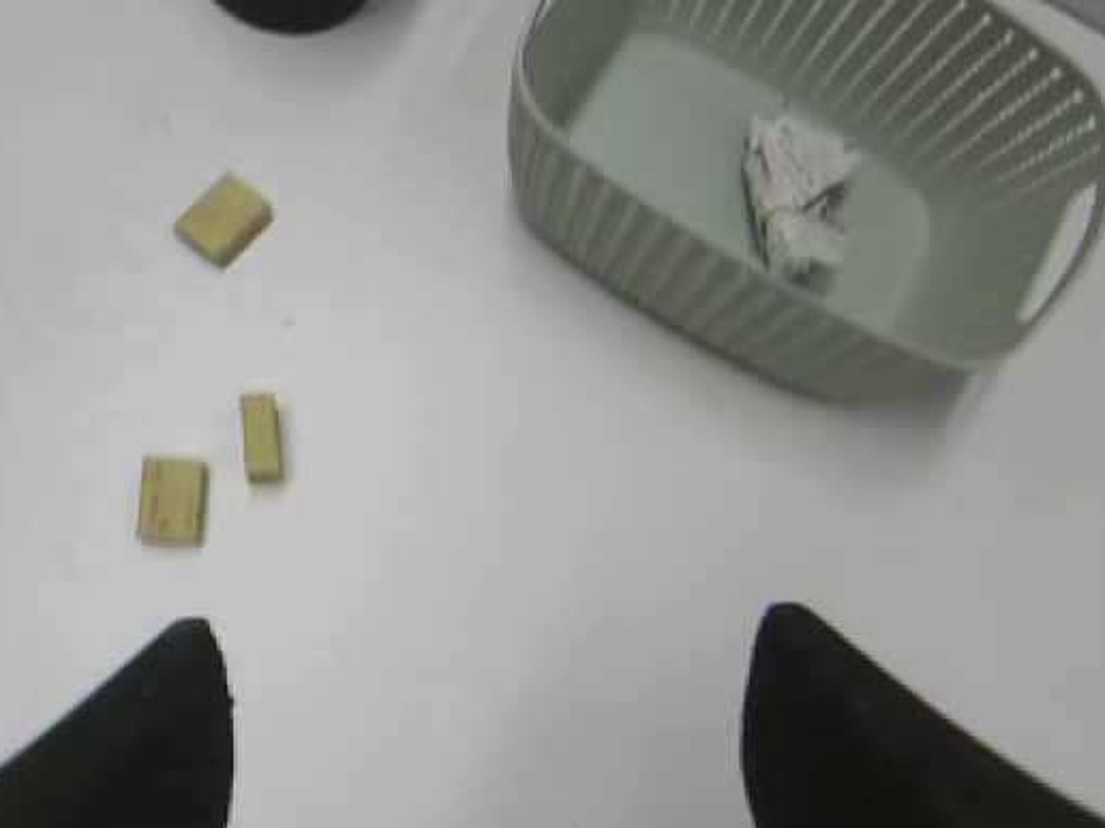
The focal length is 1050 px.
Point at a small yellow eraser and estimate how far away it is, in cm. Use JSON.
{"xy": [228, 219], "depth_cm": 39.8}
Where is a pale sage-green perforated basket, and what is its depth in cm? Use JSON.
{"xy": [979, 127], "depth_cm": 42.6}
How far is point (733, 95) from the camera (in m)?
0.460
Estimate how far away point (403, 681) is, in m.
0.384
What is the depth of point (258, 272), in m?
0.408
